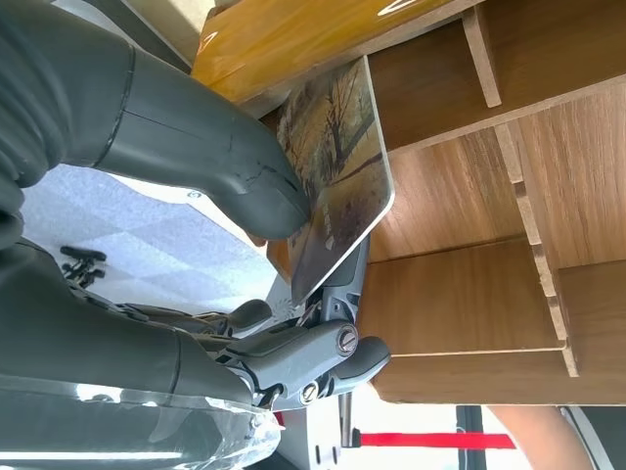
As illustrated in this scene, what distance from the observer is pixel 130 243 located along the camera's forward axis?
94.07 inches

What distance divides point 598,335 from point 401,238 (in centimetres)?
9.8

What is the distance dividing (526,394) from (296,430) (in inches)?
44.57

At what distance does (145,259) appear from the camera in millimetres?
2602

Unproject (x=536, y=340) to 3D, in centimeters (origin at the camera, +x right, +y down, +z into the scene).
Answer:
(9.5, 4.4, 17.6)

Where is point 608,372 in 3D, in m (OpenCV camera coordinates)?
(0.127, 0.059, 0.177)

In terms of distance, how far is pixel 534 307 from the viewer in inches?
7.17

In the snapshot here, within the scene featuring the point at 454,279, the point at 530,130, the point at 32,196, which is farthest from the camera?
the point at 32,196

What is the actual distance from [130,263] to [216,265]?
0.577m

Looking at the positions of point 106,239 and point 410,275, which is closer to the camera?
point 410,275

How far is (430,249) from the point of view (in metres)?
0.218

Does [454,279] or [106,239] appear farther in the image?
[106,239]

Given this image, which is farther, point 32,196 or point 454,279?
point 32,196

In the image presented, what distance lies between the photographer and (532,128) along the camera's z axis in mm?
163

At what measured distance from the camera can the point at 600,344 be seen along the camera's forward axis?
0.600 feet

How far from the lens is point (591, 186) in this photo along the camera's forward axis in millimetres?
173

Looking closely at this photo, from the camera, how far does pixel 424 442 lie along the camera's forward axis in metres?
1.468

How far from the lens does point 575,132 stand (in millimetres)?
160

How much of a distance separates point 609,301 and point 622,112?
8.6 cm

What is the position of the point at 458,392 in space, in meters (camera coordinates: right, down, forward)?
(0.072, 0.078, 0.207)

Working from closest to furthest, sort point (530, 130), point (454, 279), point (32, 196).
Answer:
point (530, 130) → point (454, 279) → point (32, 196)

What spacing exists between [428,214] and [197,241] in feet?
7.251

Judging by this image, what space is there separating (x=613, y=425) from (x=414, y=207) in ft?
2.421
